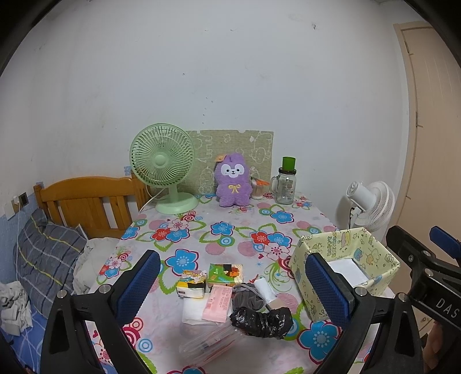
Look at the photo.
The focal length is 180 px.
Question: Applying a synthetic depth-of-field filter focused right near the lens, which would lose more detail, the purple plush toy or the pink packet located at [216, 308]?
Answer: the purple plush toy

Question: Sorting the green fan and the green lid by pixel x in descending order, which comes first, the green fan or the green lid?
Answer: the green lid

Question: To get the pink packet located at [216, 308] sharp after focusing on the green fan, would the focus have to move farther out?
Answer: no

Question: Shove the purple plush toy away from the green fan: does it go right or left in this picture?
Answer: right

Question: In this photo, which edge of the green lid faces toward the pink packet located at [216, 308]: right or left?
Answer: left

Question: Which would need a bigger patch of clear table to be put down, the purple plush toy or the pink packet located at [216, 308]?
Answer: the purple plush toy

